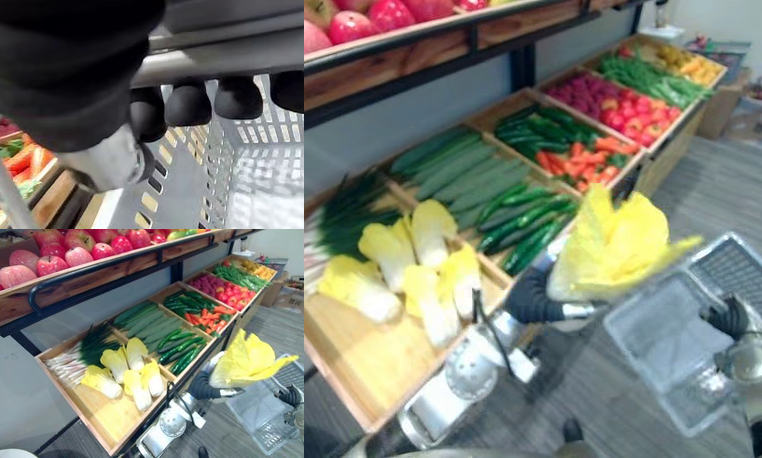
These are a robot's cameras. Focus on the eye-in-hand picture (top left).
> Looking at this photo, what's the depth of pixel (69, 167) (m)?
~0.085 m
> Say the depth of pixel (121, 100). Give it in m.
~0.066 m
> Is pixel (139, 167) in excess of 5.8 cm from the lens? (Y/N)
Y
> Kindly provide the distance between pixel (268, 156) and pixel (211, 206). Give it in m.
~0.106 m
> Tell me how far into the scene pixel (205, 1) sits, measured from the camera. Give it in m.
~0.080 m
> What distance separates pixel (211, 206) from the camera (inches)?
~11.4 in
